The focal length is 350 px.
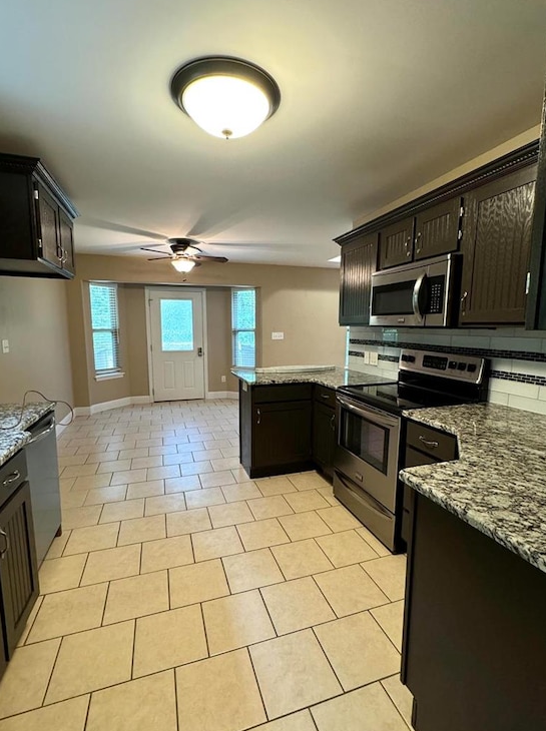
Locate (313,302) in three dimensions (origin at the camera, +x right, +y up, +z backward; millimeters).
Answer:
(749, 1170, -6563)

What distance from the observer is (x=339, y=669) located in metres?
1.45

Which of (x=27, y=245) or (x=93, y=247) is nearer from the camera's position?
(x=27, y=245)

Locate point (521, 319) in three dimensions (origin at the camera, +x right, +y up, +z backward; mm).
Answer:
(1272, 230, -1789)

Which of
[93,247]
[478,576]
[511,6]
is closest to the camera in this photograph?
[478,576]

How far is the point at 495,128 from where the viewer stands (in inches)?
75.4

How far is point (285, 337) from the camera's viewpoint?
6439 mm

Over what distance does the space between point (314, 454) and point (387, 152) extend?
8.15 ft

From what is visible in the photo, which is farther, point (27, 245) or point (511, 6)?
point (27, 245)

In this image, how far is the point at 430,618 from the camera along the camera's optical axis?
110 cm

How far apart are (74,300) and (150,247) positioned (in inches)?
59.5

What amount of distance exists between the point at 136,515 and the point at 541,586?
8.46 feet

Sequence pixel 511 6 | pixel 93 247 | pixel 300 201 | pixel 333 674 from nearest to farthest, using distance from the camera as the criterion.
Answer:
pixel 511 6, pixel 333 674, pixel 300 201, pixel 93 247

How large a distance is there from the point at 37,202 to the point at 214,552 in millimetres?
2477

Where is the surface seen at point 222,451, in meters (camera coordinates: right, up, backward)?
(-0.59, -1.01, -4.03)

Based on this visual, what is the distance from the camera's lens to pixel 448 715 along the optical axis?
1051 millimetres

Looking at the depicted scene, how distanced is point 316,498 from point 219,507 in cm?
81

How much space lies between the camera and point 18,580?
154cm

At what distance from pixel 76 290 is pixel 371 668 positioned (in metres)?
5.57

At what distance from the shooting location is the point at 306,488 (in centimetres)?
309

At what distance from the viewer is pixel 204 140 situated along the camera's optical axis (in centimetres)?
201

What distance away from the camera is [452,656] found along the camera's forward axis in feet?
3.36

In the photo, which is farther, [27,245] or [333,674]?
[27,245]
